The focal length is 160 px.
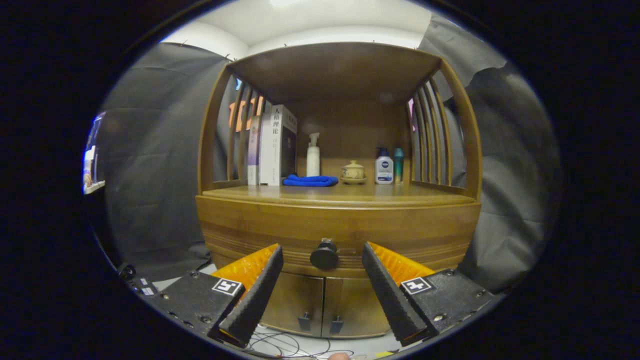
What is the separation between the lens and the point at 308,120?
569mm

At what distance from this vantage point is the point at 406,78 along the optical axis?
1.048 feet

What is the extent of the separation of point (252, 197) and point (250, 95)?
15.01 inches

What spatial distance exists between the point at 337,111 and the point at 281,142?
0.905 ft

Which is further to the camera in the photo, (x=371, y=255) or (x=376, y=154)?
(x=376, y=154)

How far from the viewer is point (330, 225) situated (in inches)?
8.57

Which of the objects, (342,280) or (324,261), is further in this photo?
(342,280)

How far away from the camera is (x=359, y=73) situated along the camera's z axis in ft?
1.123

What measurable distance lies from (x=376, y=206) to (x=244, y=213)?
0.674 feet

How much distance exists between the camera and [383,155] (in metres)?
0.518

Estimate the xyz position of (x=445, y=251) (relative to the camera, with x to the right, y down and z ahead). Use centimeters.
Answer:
(20.9, 13.5, 19.1)

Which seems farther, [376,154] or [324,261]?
[376,154]

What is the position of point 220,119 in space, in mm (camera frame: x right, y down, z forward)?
(-779, -545, 928)

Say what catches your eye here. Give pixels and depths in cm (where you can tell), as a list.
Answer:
- closed wooden drawer (335, 233): 21.7 cm
- round dark knob (324, 254): 17.9 cm
- folded blue cloth (310, 180): 43.6 cm
- smooth countertop (330, 194)

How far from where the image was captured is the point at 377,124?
53.7 cm

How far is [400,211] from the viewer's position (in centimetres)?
20.2

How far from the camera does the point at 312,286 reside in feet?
0.741

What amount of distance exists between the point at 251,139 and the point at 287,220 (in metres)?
0.328
